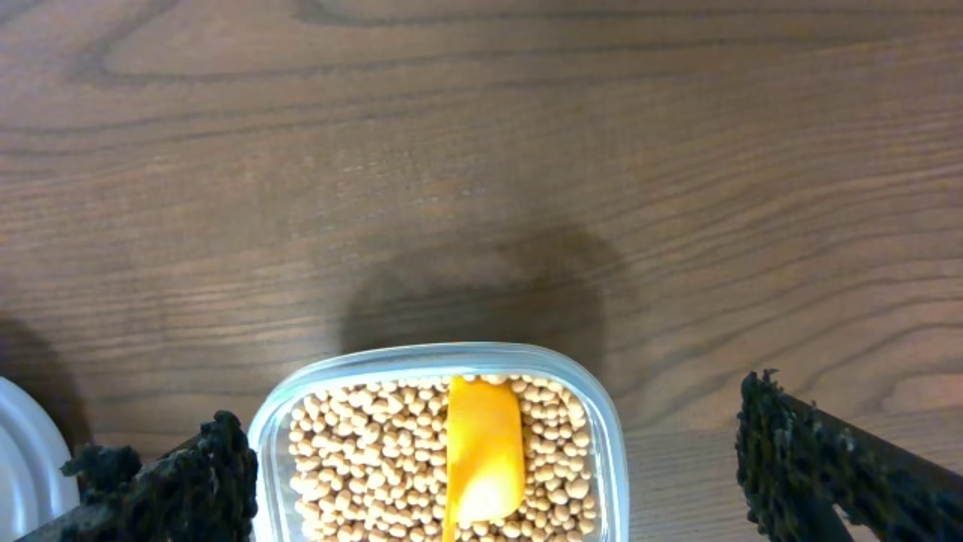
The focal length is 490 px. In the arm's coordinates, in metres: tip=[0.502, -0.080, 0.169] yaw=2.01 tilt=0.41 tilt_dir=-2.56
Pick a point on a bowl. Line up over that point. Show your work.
Bowl: pixel (462, 359)
Spot straight below the gripper: (495, 345)
Offset right in the picture ≈ -0.014 m
Offset up in the picture ≈ -0.006 m
Picture right, in the arm's axes = (cos(yaw), sin(yaw)) = (cos(2.01), sin(2.01)) = (-0.425, 0.905)
Picture up, in the arm's axes = (-sin(yaw), cos(yaw)) = (-0.905, -0.425)
Move = offset right × picture right + offset up × picture up = -0.014 × (-0.425, 0.905) + (-0.006) × (-0.905, -0.425) = (0.011, -0.010) m
New position = tip + move = (0.502, -0.080) + (0.011, -0.010) = (0.513, -0.090) m
Length of the move = √(0.011² + (-0.010)²) = 0.015 m
Lined up already (within 0.02 m)? 0.015 < 0.02, so yes
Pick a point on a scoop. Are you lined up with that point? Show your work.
Scoop: pixel (486, 453)
Spot straight below the gripper: (495, 345)
Offset right in the picture ≈ -0.002 m
Offset up in the picture ≈ -0.045 m
Picture right, in the arm's axes = (cos(yaw), sin(yaw)) = (cos(2.01), sin(2.01)) = (-0.425, 0.905)
Picture up, in the arm's axes = (-sin(yaw), cos(yaw)) = (-0.905, -0.425)
Move = offset right × picture right + offset up × picture up = -0.002 × (-0.425, 0.905) + (-0.045) × (-0.905, -0.425) = (0.042, 0.017) m
New position = tip + move = (0.502, -0.080) + (0.042, 0.017) = (0.544, -0.063) m
Length of the move = √(0.042² + 0.017²) = 0.045 m
Lined up (within 0.02 m)? 0.045 ≥ 0.02, so no
